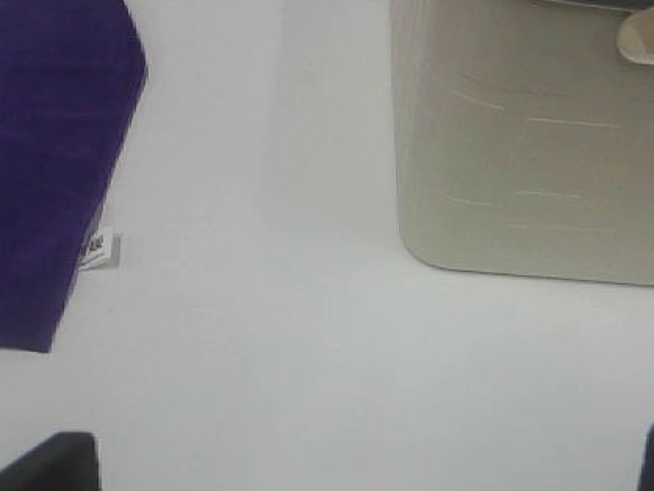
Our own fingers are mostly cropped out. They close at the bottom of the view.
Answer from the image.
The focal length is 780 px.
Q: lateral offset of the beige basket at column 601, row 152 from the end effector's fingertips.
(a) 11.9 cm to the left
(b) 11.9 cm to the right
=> (b) 11.9 cm to the right
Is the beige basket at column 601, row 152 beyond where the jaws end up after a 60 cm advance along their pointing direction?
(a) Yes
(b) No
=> (b) No
